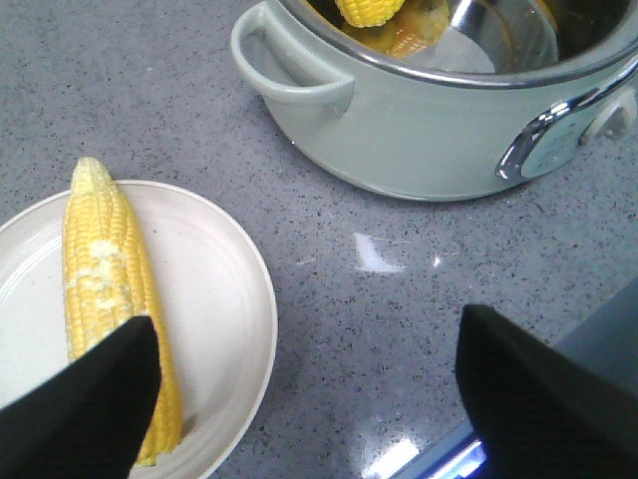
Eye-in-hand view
<question>Check which of the spot at column 281, row 112 and the spot at column 378, row 53 is farther from the camera.
a) the spot at column 281, row 112 b) the spot at column 378, row 53</question>
<answer>a</answer>
<question>Find the depth of the spot at column 536, row 25.
a) 17.8 centimeters b) 8.7 centimeters c) 36.2 centimeters</question>
<answer>c</answer>
<question>Looking at this photo, what's the depth of the spot at column 269, row 330?
a) 54.9 centimeters b) 29.0 centimeters</question>
<answer>b</answer>
<question>Which has the lower depth value, the spot at column 81, row 184 or the spot at column 145, row 370?
a) the spot at column 81, row 184 b) the spot at column 145, row 370</question>
<answer>b</answer>
<question>distance camera the spot at column 447, row 59
a) 38.3 centimeters b) 14.8 centimeters c) 61.8 centimeters d) 23.8 centimeters</question>
<answer>a</answer>
